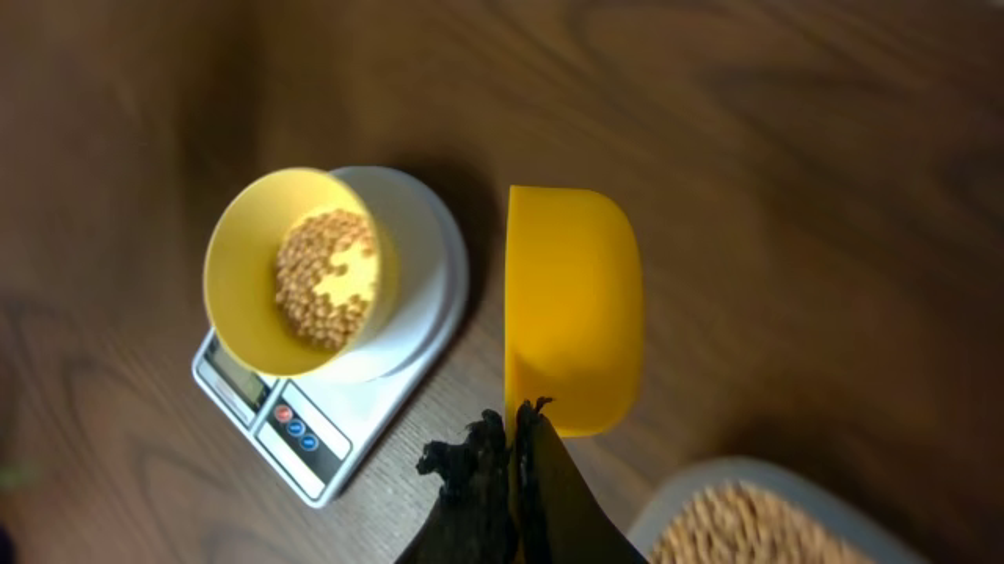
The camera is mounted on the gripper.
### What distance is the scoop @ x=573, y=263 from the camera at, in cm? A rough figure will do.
Approx. 12 cm.

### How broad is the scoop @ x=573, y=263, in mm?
Approx. 33 mm.

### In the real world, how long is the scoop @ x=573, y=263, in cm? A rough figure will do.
Approx. 6 cm.

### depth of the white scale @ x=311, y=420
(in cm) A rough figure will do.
Approx. 34 cm.

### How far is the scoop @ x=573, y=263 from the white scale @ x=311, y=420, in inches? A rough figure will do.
Approx. 11 in.

